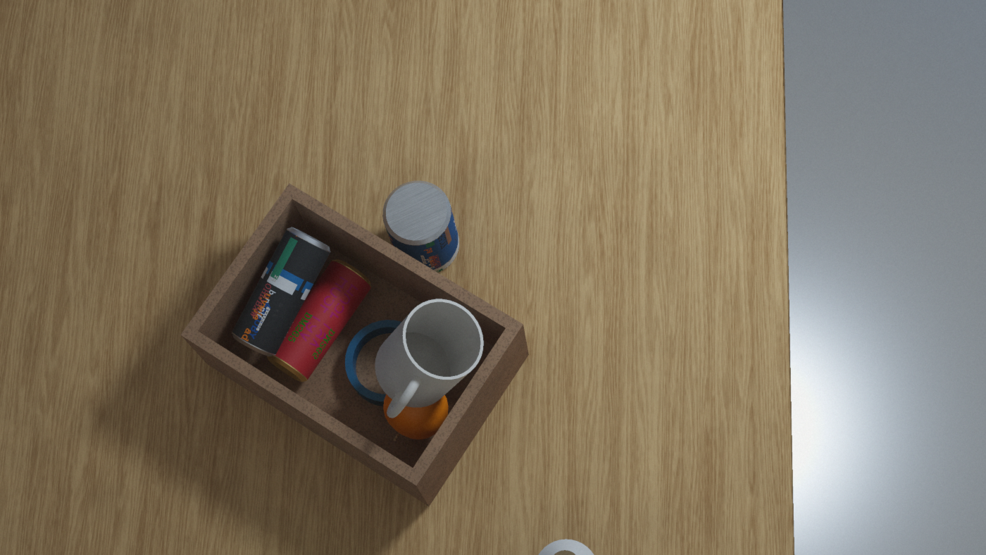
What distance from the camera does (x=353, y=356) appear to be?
1805mm

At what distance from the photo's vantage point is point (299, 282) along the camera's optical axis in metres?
1.749

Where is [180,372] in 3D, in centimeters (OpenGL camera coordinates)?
(-35.0, -10.7, -184.0)

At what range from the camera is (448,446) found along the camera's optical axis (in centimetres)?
169.9

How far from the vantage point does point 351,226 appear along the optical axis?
5.746 feet

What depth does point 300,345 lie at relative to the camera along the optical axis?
5.848 feet

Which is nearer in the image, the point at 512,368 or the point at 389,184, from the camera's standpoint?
the point at 512,368

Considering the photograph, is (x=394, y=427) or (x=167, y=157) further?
(x=167, y=157)

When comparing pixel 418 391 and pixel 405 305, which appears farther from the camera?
pixel 405 305

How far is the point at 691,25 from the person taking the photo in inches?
75.92

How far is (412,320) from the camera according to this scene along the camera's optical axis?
1.691m

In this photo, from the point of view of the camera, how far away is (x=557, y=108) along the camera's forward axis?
6.258 feet

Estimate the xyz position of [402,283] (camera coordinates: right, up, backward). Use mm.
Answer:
(-100, -7, -1814)

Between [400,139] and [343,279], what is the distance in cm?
20.3

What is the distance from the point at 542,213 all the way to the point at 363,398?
0.293 metres

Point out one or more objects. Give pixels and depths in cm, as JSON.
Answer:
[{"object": "mug", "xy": [434, 348], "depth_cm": 174.2}]

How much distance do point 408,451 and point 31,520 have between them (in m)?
0.420

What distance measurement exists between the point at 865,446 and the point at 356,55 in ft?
3.184
